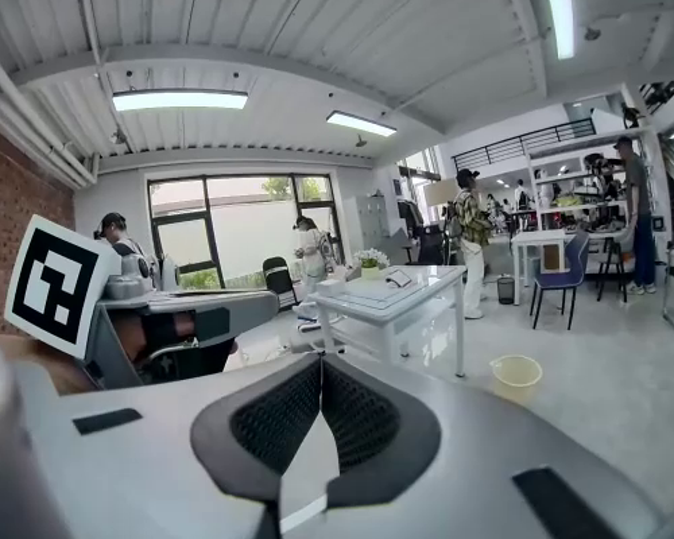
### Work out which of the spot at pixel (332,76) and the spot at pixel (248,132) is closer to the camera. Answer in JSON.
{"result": "spot at pixel (332,76)"}

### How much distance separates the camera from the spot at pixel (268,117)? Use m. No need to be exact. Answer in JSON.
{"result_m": 2.3}

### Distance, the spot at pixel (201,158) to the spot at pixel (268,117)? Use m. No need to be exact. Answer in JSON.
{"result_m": 1.3}

